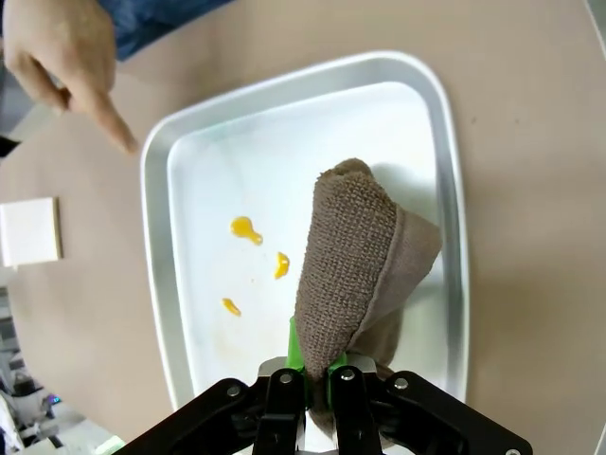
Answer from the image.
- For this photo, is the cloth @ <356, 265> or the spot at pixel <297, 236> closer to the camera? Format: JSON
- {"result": "cloth @ <356, 265>"}
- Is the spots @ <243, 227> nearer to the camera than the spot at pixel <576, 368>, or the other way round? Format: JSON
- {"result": "spot at pixel <576, 368>"}
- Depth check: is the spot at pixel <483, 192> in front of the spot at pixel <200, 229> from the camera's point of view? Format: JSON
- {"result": true}
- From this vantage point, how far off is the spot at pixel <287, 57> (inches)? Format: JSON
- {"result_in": 11.1}
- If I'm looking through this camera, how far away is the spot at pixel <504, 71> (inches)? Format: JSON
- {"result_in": 8.0}
